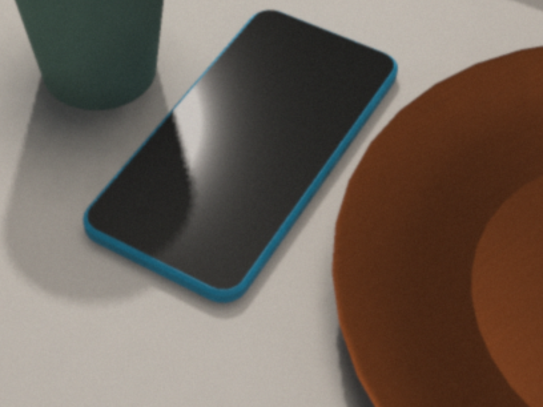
- the phone seen at (241, 154) distance from viewpoint (centimetres): 46.1
- depth of pixel (447, 178) (centimetres): 45.4
- the phone seen at (241, 154) → pixel (489, 184) length (centimetres): 10.6
- pixel (197, 206) depth estimate (centimetres): 44.2
- pixel (527, 178) depth from viewpoint (centimetres): 46.4
- pixel (236, 108) camera range (centimetres): 47.9
- line length pixel (447, 178) to pixel (197, 206) (centimetres): 10.6
